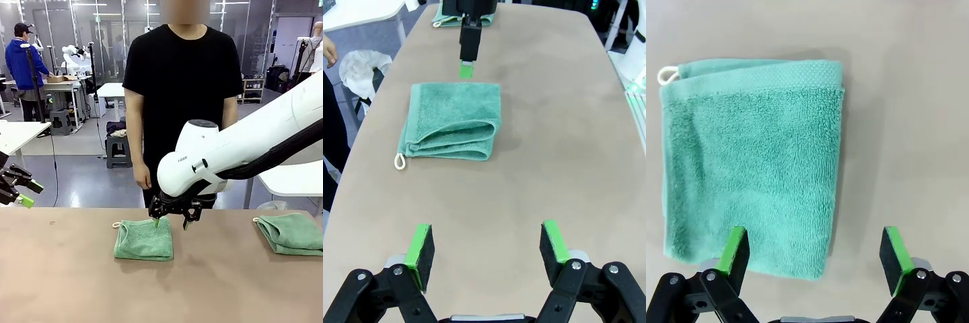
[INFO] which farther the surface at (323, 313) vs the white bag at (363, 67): the white bag at (363, 67)
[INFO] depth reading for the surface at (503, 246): 35 centimeters
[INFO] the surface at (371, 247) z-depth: 34 centimeters
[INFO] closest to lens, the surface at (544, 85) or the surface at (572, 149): the surface at (572, 149)
